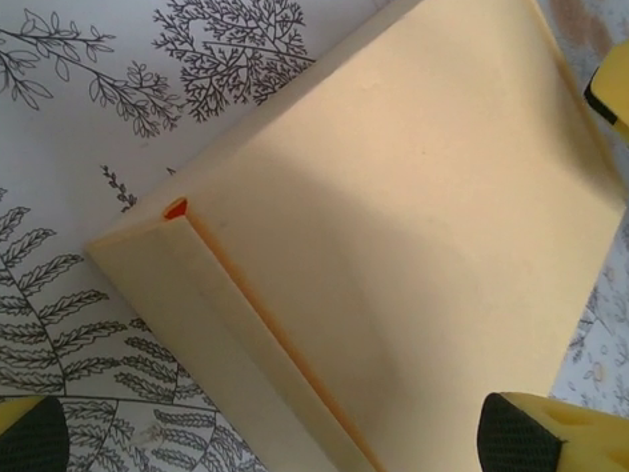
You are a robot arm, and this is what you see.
Hey, is the cream paper box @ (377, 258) within 1.6cm of your fingertips right now?
(a) No
(b) Yes
(a) No
